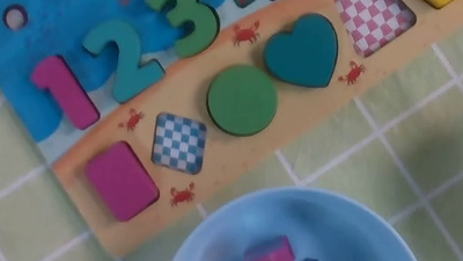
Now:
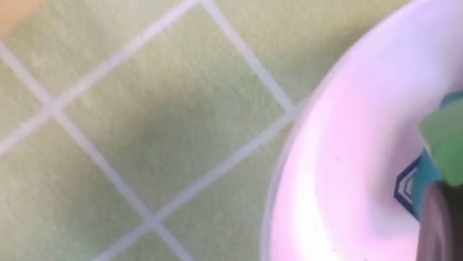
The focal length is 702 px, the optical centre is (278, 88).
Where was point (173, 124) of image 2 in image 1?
[438, 147]
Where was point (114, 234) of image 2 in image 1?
[402, 205]
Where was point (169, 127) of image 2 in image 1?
[436, 148]
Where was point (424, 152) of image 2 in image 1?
out of view
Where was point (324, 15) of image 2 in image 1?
out of view
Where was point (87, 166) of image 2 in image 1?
[392, 165]
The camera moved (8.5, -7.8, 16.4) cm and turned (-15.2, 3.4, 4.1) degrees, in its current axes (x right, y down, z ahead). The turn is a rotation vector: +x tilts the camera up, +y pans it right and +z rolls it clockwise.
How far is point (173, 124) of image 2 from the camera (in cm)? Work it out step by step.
Same point in image 1: (438, 147)
Lens distortion: small
Without the rotation = (438, 147) rotated by (15.2, -3.4, -4.1) degrees = (394, -51)
Parallax in x = 394 - 173 = 221 px
Pixels from centre = 394 - 278 = 116 px
Depth = (focal length * move right - pixels from centre * move ahead) / parallax = (702 * 8.5 - 116 * 16.4) / 221 = (5967 - 1902.4) / 221 = 4064.6 / 221 = 18.4 cm
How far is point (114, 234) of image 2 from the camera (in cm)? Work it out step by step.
Same point in image 1: (402, 205)
Lens distortion: small
Without the rotation = (402, 205) rotated by (15.2, -3.4, -4.1) degrees = (360, 10)
Parallax in x = 360 - 114 = 246 px
Pixels from centre = 360 - 278 = 82 px
Depth = (focal length * move right - pixels from centre * move ahead) / parallax = (702 * 8.5 - 82 * 16.4) / 246 = (5967 - 1344.8) / 246 = 4622.2 / 246 = 18.8 cm
